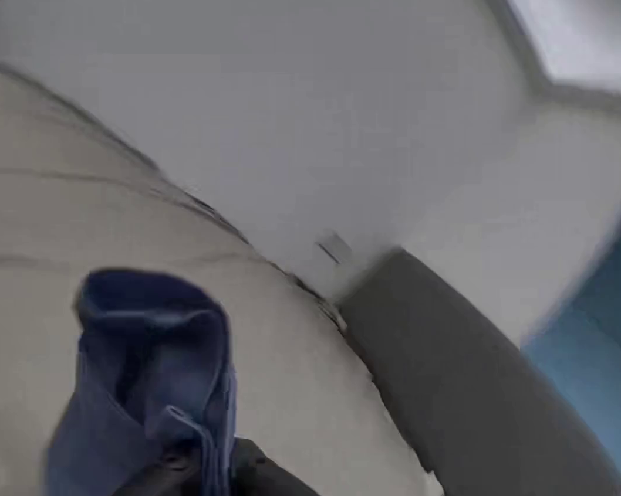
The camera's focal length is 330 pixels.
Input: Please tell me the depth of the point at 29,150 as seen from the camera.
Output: 1.7 ft
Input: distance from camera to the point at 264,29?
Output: 3.8 ft
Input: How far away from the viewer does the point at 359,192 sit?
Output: 5.2 ft
